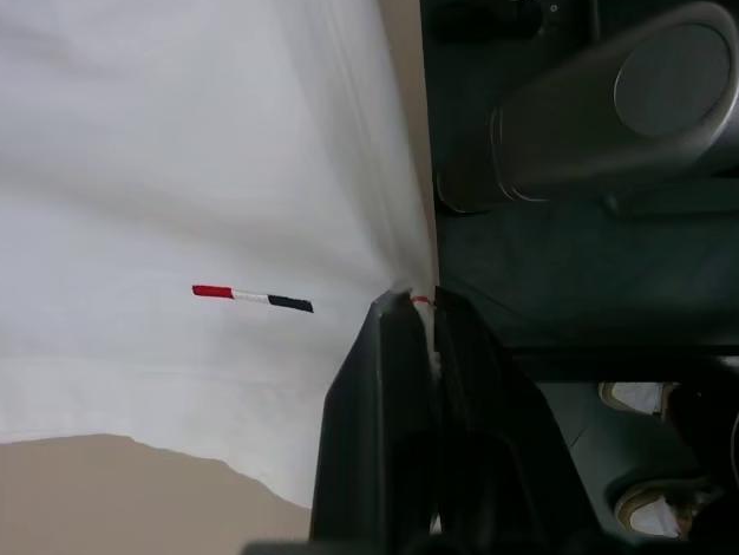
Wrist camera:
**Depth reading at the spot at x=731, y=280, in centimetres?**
82.6

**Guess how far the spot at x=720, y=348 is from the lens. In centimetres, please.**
83.1

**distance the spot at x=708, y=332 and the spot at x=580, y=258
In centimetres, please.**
27.0

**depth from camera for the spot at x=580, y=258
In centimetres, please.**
85.0

